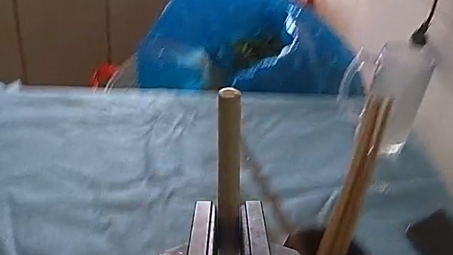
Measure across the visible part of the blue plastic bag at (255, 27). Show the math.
Physical size ≈ 37.4 cm
Endpoints: (155, 23), (330, 30)
Apparent size = √((330 − 155)² + (30 − 23)²) = 175 px
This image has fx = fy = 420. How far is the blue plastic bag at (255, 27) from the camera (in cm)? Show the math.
Distance from the camera = focal length × physical size / apparent size = 420 × 37.4 / 175 = 89.8 cm
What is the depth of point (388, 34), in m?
0.91
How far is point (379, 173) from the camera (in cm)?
55.9
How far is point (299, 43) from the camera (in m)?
0.74
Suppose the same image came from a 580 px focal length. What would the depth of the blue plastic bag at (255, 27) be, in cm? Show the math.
Distance from the camera = focal length × physical size / apparent size = 580 × 37.4 / 175 = 124.0 cm
